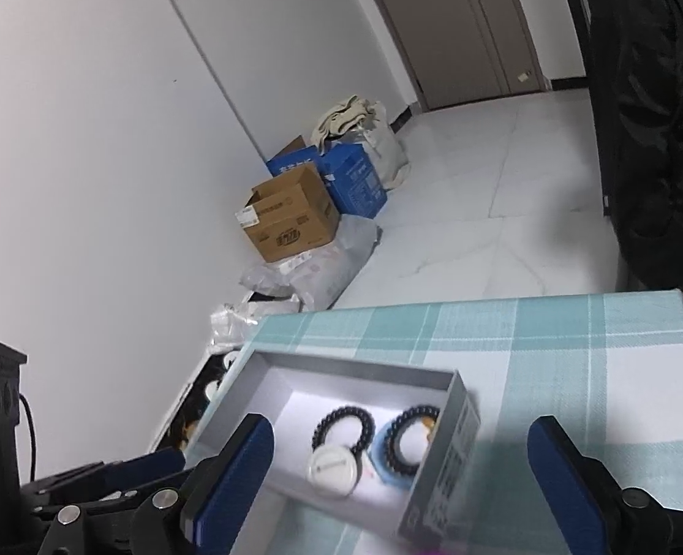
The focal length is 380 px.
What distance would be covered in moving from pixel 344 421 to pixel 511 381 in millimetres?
132

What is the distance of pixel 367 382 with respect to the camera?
25.5 centimetres

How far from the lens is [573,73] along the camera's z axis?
1710 millimetres

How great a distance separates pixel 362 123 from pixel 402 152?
0.328 m

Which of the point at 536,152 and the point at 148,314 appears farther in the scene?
the point at 536,152

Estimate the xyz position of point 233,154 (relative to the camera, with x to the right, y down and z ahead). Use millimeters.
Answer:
(-395, -441, 1262)

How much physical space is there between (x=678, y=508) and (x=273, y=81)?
1681mm

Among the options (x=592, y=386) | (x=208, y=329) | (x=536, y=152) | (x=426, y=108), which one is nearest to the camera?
(x=592, y=386)

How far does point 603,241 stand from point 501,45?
66.24 inches

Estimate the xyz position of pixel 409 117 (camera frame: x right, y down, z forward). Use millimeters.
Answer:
(427, -1105, 2394)

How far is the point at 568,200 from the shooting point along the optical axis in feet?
3.332

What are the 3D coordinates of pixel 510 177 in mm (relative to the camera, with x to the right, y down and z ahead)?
(611, -384, 1268)

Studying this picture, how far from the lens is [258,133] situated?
53.67 inches

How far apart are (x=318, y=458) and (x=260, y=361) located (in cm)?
9.7

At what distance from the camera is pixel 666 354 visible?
0.179m

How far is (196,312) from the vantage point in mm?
1137

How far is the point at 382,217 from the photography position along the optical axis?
4.719ft

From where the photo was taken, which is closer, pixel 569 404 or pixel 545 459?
pixel 545 459

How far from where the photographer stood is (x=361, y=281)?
1.182 metres

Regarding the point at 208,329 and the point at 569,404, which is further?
the point at 208,329

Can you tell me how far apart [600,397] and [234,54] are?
5.044 ft

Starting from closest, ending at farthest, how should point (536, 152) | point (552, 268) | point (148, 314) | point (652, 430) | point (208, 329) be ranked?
point (652, 430)
point (552, 268)
point (148, 314)
point (208, 329)
point (536, 152)

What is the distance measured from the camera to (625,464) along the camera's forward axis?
0.150 metres
